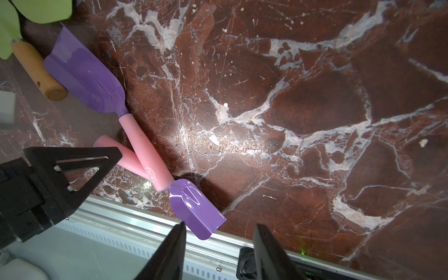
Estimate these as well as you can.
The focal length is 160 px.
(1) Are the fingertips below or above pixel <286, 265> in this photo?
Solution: above
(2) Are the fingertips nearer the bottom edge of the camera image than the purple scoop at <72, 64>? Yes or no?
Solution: yes
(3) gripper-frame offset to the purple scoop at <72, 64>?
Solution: left: 176 mm, up: 80 mm, forward: 141 mm
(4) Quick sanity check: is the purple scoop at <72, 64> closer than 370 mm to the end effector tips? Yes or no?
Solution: yes
